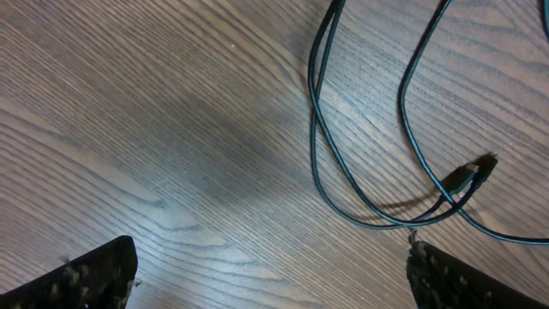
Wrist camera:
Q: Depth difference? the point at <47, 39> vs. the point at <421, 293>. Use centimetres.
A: 12.2 cm
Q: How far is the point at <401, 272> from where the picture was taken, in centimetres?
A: 26.1 cm
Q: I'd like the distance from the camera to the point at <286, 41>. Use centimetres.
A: 21.3 cm
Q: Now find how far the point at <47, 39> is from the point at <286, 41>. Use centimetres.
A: 18.1 cm
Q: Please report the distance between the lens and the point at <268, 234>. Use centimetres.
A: 24.9 cm
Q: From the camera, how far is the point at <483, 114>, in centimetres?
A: 22.9 cm
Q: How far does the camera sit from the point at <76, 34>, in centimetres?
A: 20.8 cm
